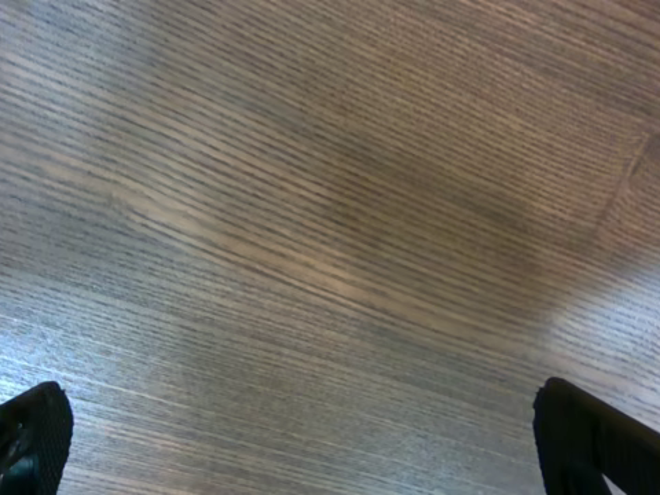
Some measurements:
Estimate the real-world distance between pixel (520, 380) and pixel (348, 308). Give it in meters. Number only. 0.075
Are the camera and pixel (543, 96) separated by more than 0.3m? no
I'd like the distance from the camera to pixel (520, 380). Give it in meters. Number only. 0.177
Need depth of pixel (330, 66) from the camera. Give it in meters. Number only. 0.145
